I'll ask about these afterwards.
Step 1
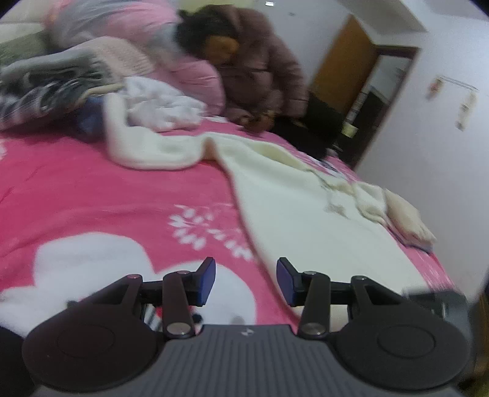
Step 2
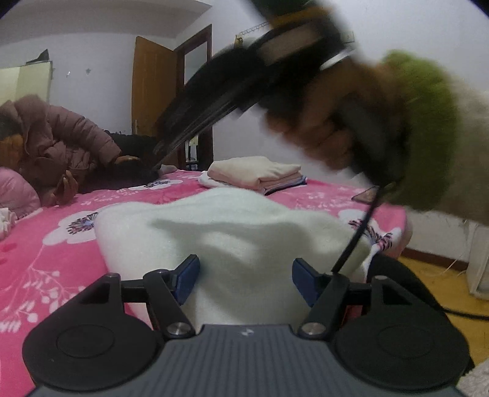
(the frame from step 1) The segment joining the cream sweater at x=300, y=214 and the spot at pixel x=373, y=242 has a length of 8 inches.
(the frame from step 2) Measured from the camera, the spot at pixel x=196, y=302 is 5 inches away.
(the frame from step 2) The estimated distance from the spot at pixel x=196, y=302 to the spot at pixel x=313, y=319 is 3 inches.
